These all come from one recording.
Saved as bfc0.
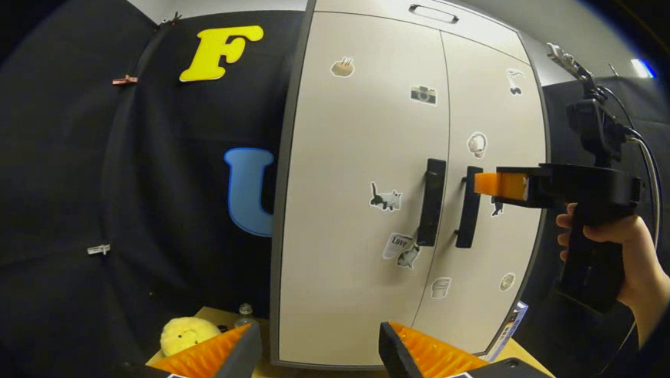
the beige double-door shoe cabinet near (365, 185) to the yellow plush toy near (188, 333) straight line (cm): 58
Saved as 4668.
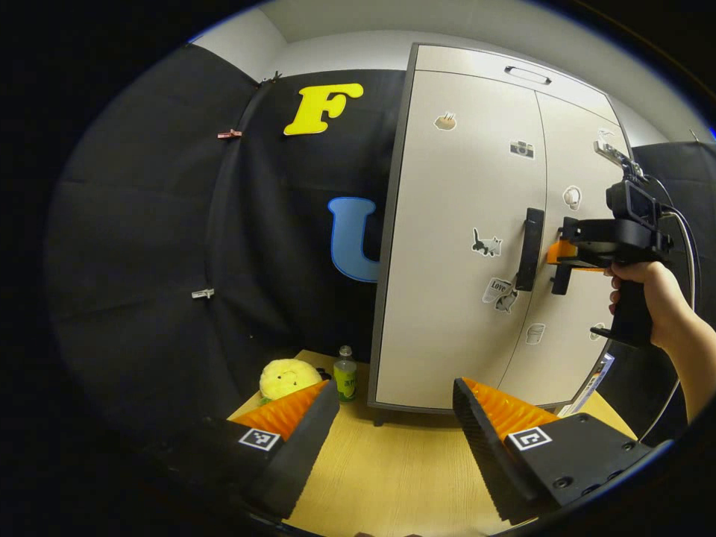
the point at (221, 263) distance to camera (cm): 83
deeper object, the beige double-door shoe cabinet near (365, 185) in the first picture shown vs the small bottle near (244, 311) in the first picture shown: small bottle
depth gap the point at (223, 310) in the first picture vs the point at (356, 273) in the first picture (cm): 34
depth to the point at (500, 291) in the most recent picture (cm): 34
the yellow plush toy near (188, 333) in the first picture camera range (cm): 43
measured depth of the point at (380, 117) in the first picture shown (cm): 37
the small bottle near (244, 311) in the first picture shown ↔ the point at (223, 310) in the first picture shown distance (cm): 35
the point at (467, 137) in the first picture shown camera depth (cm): 37
